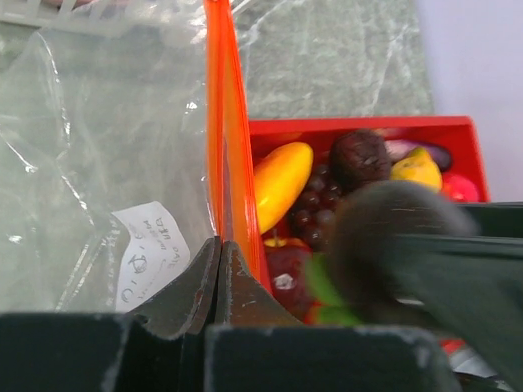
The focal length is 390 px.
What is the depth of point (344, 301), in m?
0.15
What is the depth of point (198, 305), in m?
0.09
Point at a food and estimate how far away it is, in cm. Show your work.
Pixel: (417, 169)
Edge pixels: (399, 161), (440, 173)
Apparent size = √((440 - 399)² + (173 - 161)²) = 43 px
Real size ≈ 5.0 cm
Depth = focal length × real size / apparent size = 390 × 5.0 / 43 = 45.3 cm
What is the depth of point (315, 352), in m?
0.03
